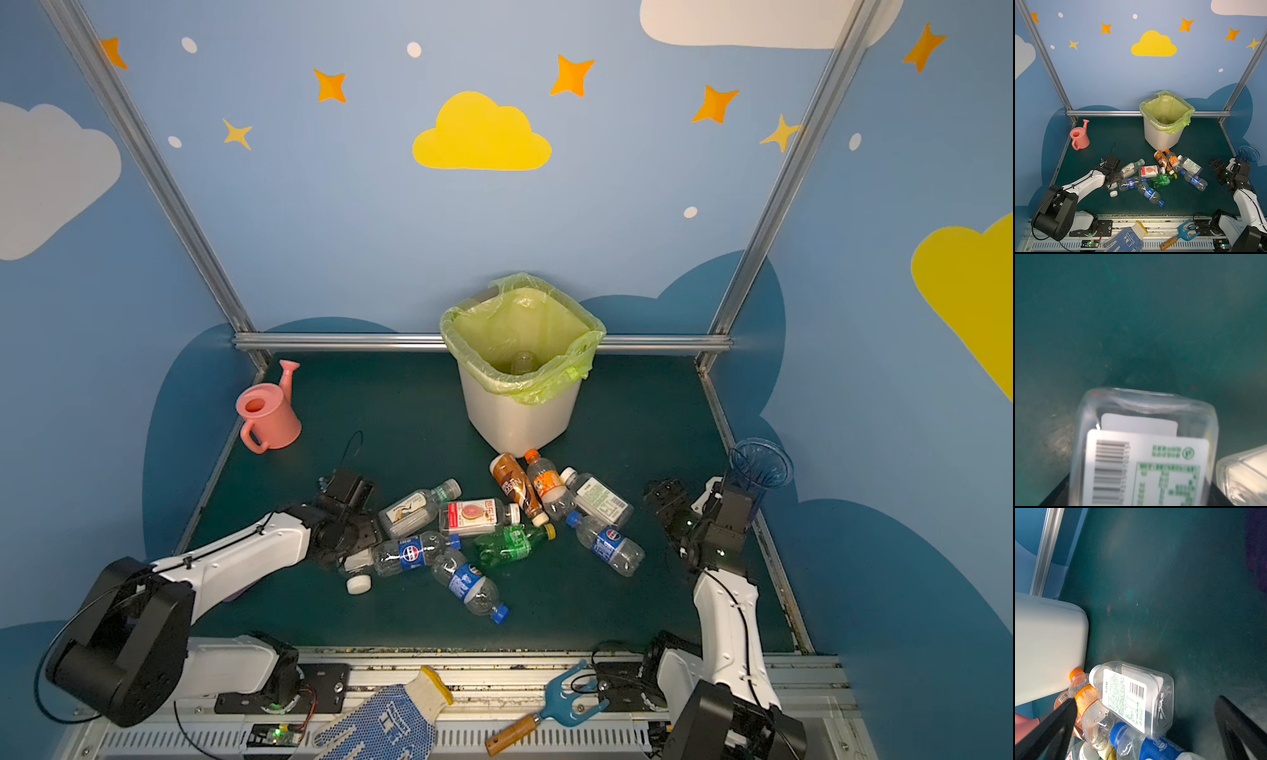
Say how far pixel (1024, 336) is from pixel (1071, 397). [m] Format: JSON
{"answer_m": 0.047}
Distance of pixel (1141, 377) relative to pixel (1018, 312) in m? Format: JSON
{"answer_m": 0.087}
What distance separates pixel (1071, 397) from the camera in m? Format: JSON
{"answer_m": 0.093}
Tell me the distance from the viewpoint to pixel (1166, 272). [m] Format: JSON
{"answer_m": 0.096}
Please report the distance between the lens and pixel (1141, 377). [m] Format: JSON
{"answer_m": 0.098}
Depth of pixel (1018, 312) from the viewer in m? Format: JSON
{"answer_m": 0.087}
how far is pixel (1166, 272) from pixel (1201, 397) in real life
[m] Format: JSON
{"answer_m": 0.082}
